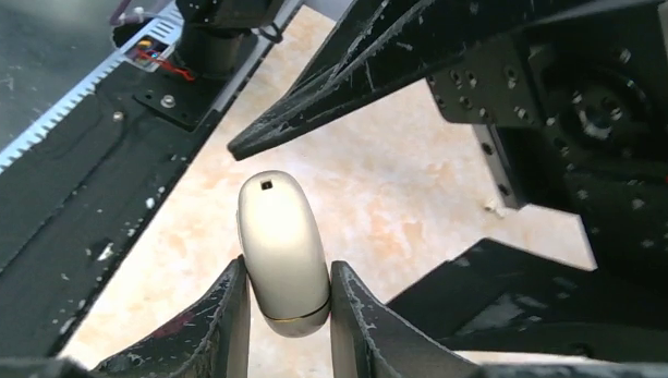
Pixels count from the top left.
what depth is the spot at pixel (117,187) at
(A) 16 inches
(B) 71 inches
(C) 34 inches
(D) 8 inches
A

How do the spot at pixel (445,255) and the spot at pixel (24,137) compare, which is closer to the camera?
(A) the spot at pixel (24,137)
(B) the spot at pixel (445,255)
A

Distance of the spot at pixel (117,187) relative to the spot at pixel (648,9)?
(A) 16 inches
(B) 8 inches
A

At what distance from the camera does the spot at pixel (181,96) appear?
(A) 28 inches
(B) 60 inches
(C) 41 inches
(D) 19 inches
D

